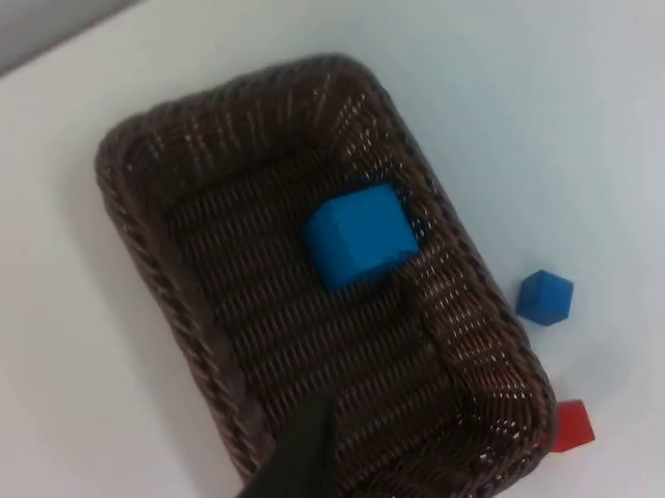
Of the spot at pixel [602, 35] and the cube at [358, 237], nearest the camera position is the cube at [358, 237].
The distance between the camera and the spot at pixel [249, 107] comes out to 41 cm.
The basket at [136, 229] has a depth from the camera of 36 cm.
Looking through the camera, the spot at pixel [633, 362] is about 50 cm away.
The distance between the camera and the spot at pixel [490, 34] comes out to 55 cm.
